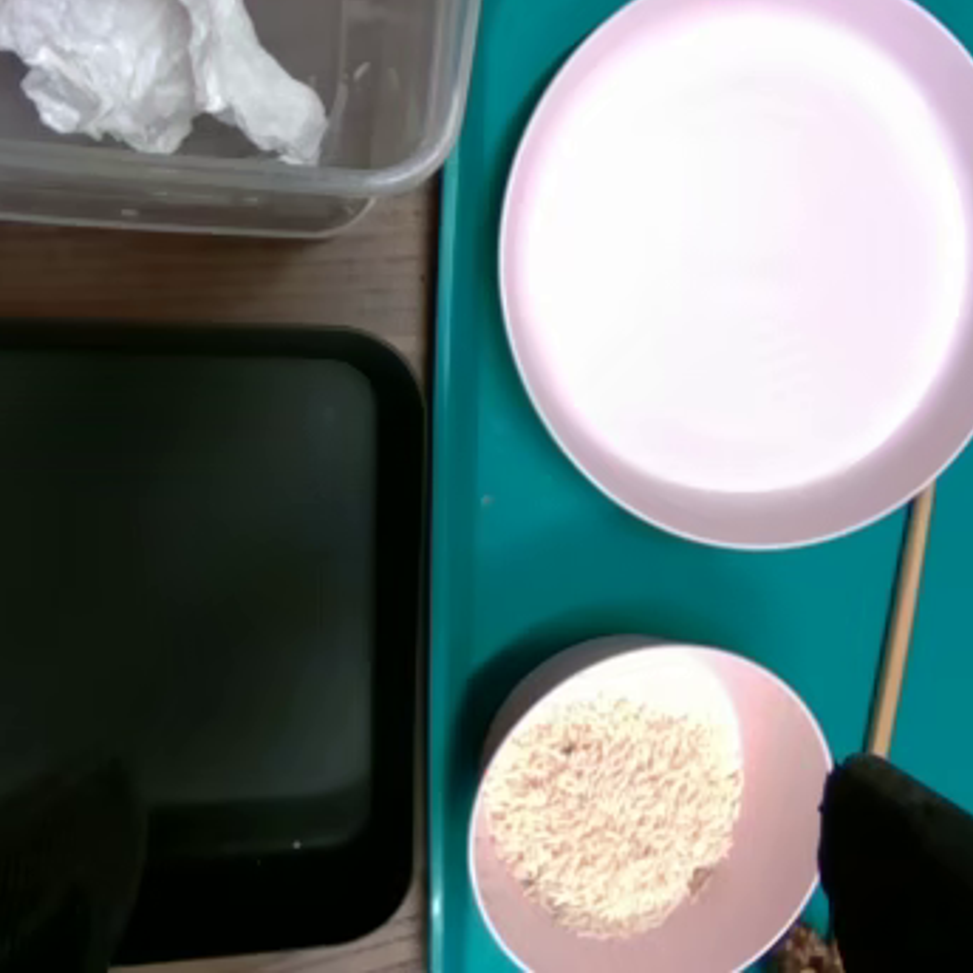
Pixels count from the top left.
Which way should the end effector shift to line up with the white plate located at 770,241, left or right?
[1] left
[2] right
[2]
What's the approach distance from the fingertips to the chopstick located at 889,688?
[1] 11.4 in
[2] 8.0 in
[2]
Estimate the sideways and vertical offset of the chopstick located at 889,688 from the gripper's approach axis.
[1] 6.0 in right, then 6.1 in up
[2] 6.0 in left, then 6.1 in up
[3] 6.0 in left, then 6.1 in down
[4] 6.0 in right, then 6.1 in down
[4]
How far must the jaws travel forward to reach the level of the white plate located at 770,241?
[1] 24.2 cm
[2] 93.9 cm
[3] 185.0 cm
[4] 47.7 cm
[1]
